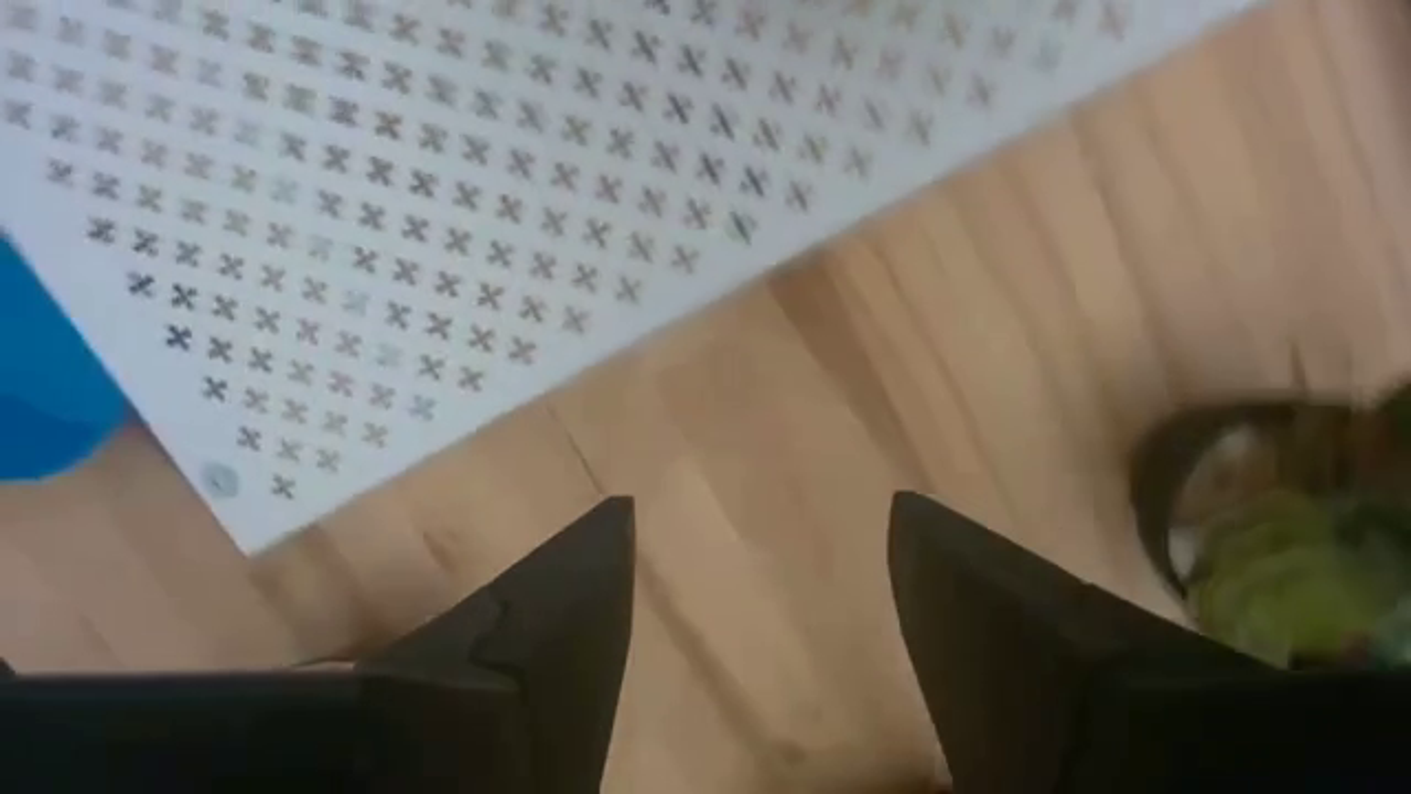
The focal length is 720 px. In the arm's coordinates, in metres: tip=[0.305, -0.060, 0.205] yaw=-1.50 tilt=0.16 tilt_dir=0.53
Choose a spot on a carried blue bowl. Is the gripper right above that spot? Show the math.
Carried blue bowl: at (60, 398)
Where the gripper would land: (759, 337)
Error right in the image ≈ -0.329 m
Error up in the image ≈ -0.030 m
Image right, in the arm's axes = (cos(yaw), sin(yaw)) = (cos(-1.50), sin(-1.50)) = (0.071, -0.997)
Image up, in the arm's axes = (-sin(yaw), cos(yaw)) = (0.997, 0.071)
Move = error right × image right + error up × image up = -0.329 × (0.071, -0.997) + (-0.030) × (0.997, 0.071) = (-0.053, 0.326) m
New position = tip + move = (0.305, -0.060) + (-0.053, 0.326) = (0.252, 0.266) m
Distance to move = √((-0.053)² + 0.326²) = 0.330 m
Lined up (within 0.02 m)? 0.330 ≥ 0.02, so no
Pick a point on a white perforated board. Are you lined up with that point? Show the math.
White perforated board: at (364, 208)
Where the gripper would land: (759, 337)
Error right in the image ≈ -0.102 m
Error up in the image ≈ 0.050 m
Image right, in the arm's axes = (cos(yaw), sin(yaw)) = (cos(-1.50), sin(-1.50)) = (0.071, -0.997)
Image up, in the arm's axes = (-sin(yaw), cos(yaw)) = (0.997, 0.071)
Move = error right × image right + error up × image up = -0.102 × (0.071, -0.997) + 0.050 × (0.997, 0.071) = (0.043, 0.105) m
New position = tip + move = (0.305, -0.060) + (0.043, 0.105) = (0.348, 0.045) m
Distance to move = √(0.043² + 0.105²) = 0.113 m
Lined up (within 0.02 m)? 0.113 ≥ 0.02, so no
